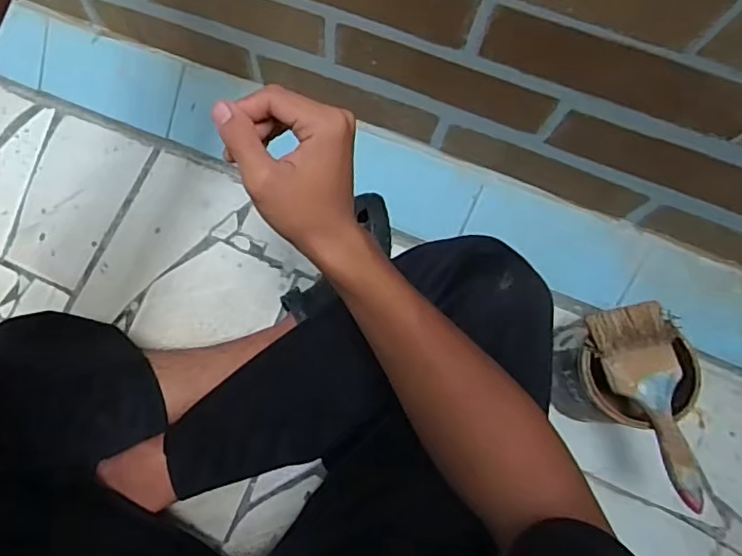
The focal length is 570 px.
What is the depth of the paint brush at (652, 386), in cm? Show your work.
Edge pixels: (642, 302), (695, 514)
Physical size across the line of sight ≈ 20.6 cm
Size in pixels = sqrt((695 - 642)^2 + (514 - 302)^2) = 219 px
Distance from the camera = focal length * physical size / size in pixels = 570 * 20.6 / 219 = 53.6 cm
